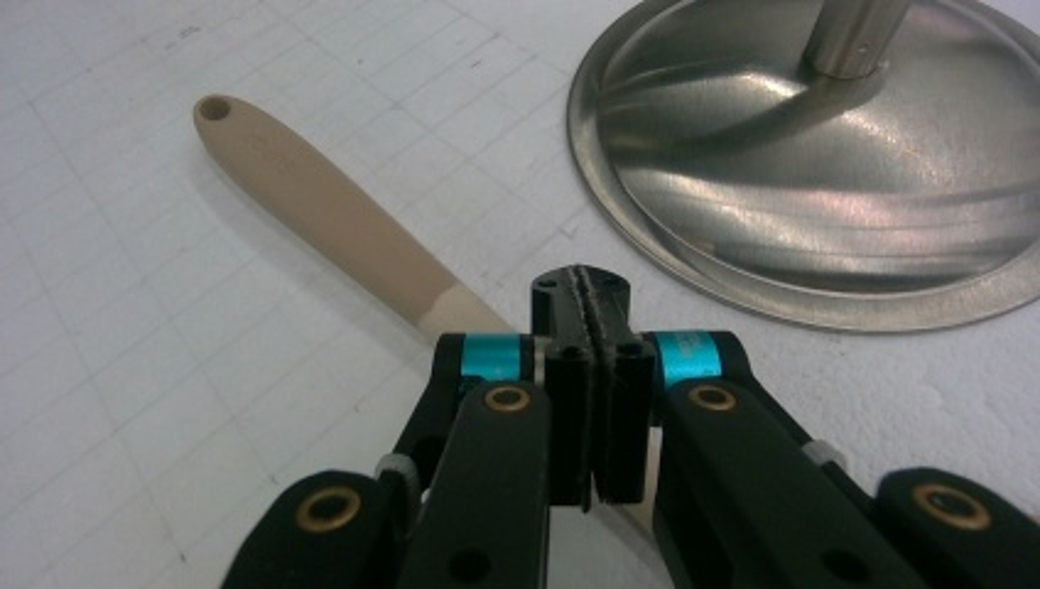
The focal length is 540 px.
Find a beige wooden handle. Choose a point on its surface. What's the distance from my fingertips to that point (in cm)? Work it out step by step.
Where the fingertips would meet: at (561, 324), depth ≈ 11.2 cm
Beige wooden handle: at (332, 222), depth ≈ 14.5 cm
Ahead = object depth − fingertip depth = 14.5 − 11.2 = 3.3 cm
Right of the fingertips ≈ -6.0 cm
Down from the fingertips ≈ -2.6 cm
Straight-line distance = √(ahead² + right² + down²) = √(3.3² + (-6.0)² + (-2.6)²) = 7.3 cm
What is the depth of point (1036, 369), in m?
0.12
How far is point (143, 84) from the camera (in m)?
0.20
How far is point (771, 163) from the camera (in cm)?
14.3
